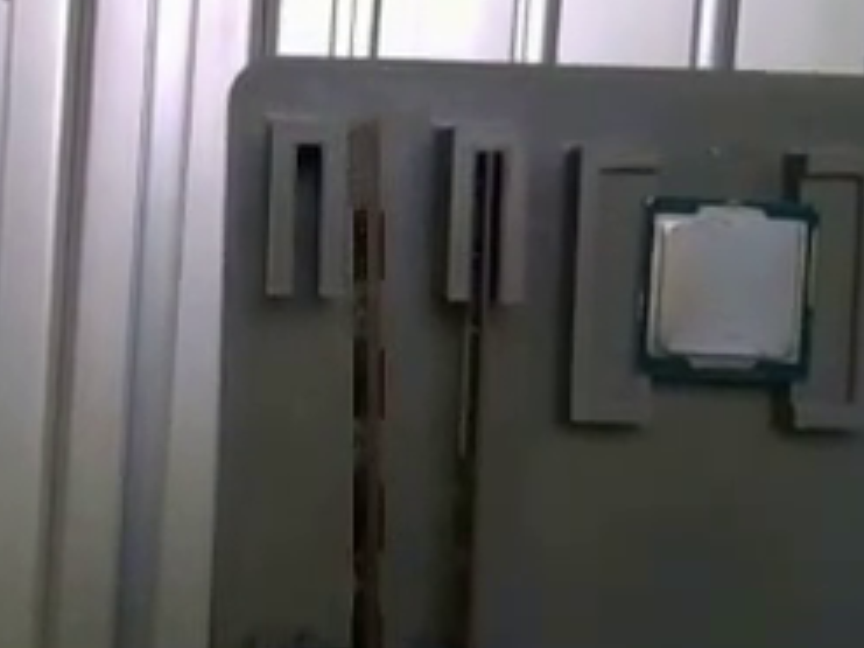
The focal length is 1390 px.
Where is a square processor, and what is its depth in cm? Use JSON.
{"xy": [725, 260], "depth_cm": 28.4}
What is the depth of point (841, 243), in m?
0.286
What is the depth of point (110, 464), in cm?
30.4
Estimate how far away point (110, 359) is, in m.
0.303
